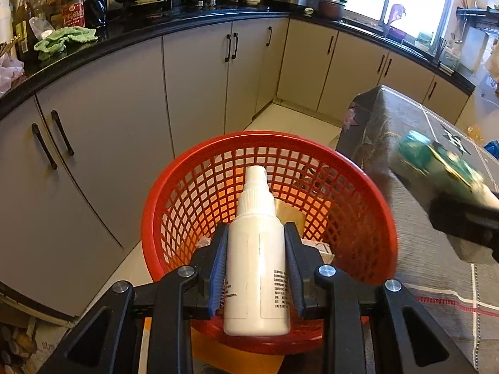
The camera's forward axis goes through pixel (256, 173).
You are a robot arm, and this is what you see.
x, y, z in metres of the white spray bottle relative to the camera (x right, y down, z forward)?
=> (0.000, 0.053, 0.077)
